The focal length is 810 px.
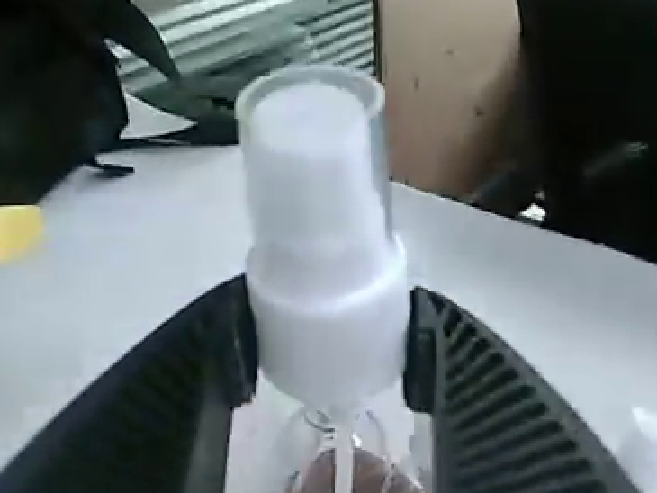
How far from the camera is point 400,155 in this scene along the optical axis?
118.2cm

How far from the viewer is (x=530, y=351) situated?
45.6 centimetres

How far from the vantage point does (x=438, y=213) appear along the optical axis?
1.903 feet

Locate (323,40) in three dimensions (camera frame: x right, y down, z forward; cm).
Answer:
(-0.8, -28.2, 109.4)

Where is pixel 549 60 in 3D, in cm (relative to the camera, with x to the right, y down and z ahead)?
(15.9, -13.4, 56.9)

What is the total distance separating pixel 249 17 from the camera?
0.99m

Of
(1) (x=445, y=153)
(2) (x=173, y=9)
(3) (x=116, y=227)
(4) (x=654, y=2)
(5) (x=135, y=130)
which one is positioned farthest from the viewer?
(1) (x=445, y=153)

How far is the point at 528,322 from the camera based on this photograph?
47.8 cm

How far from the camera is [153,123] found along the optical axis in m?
0.72

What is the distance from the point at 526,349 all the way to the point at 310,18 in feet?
2.36

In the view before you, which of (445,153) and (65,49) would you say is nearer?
(65,49)

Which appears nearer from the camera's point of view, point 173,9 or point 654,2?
point 654,2

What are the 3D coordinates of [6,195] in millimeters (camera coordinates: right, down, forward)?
(-228, -37, 585)

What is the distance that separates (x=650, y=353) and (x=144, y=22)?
0.47 meters

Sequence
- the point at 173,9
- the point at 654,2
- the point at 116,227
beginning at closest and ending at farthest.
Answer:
the point at 654,2, the point at 116,227, the point at 173,9

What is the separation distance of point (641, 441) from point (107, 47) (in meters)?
0.56

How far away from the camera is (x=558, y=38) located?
54.9 centimetres

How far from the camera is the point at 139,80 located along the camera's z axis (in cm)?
78.6

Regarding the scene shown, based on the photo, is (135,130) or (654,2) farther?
(135,130)

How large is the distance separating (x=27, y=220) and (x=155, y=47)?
1.431ft

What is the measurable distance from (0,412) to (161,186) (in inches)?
9.37

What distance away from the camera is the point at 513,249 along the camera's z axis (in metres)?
0.54

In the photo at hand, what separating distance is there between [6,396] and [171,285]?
11.9 centimetres
